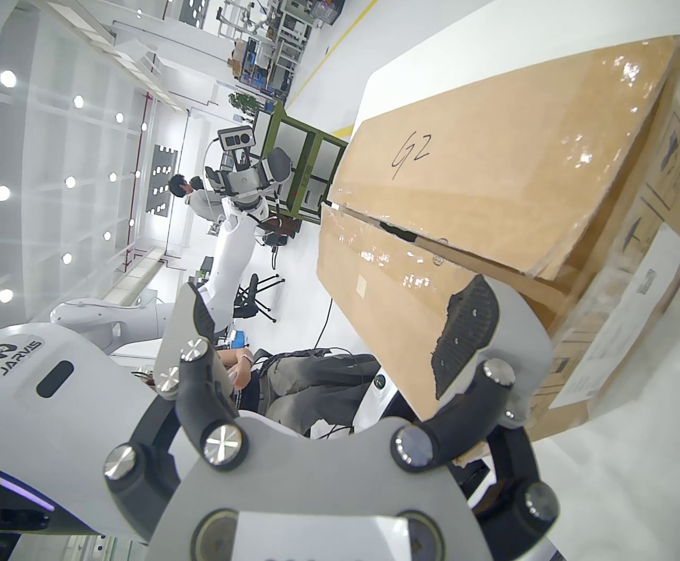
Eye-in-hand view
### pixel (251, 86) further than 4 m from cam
Yes

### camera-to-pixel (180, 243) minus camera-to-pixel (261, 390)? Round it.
~5.0 m

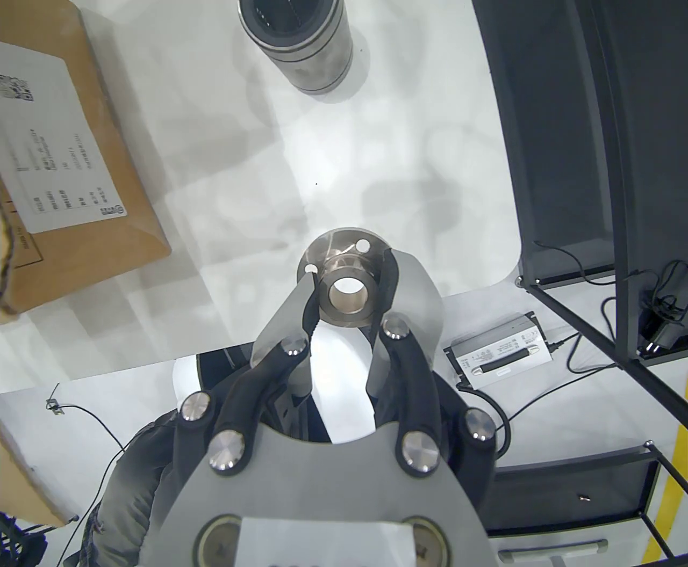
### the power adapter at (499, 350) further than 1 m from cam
No

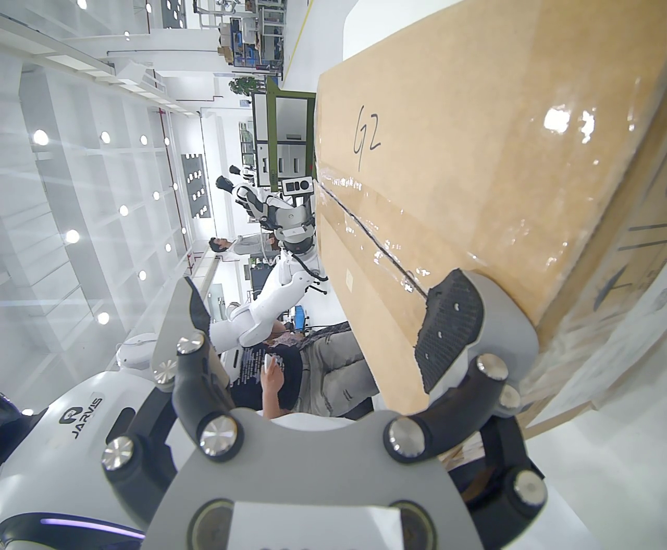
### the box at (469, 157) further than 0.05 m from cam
Yes

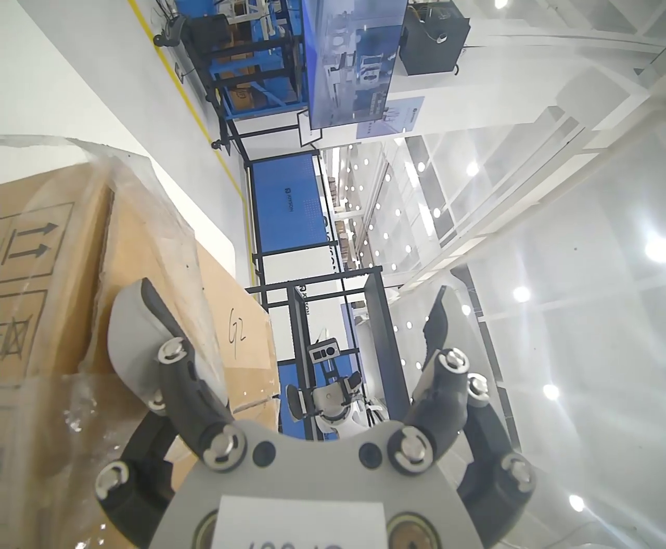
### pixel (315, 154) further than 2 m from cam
Yes

